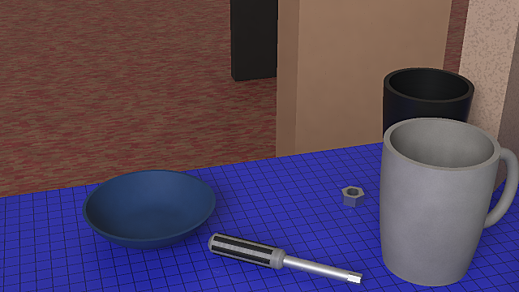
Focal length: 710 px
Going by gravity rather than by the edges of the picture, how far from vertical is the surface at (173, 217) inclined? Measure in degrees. ~90 degrees
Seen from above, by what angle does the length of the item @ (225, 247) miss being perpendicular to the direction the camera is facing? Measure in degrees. ~22 degrees
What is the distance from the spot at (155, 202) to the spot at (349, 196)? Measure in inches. ~7.0 inches
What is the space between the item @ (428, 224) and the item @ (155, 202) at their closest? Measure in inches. ~5.4 inches
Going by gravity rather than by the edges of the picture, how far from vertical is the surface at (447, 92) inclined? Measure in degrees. ~4 degrees
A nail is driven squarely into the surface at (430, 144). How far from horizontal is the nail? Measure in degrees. ~1 degree
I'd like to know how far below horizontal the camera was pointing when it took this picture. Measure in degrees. ~28 degrees
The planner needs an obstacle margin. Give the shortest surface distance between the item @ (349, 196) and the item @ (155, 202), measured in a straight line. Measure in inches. ~4.8 inches
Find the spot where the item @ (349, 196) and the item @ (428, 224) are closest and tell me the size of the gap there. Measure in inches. ~2.1 inches
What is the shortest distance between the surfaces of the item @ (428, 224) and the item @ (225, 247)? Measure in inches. ~1.1 inches
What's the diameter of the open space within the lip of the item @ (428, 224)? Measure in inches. ~3.0 inches
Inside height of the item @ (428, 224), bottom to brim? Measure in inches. ~4.1 inches
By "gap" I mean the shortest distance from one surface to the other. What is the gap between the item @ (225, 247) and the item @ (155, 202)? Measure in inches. ~0.4 inches
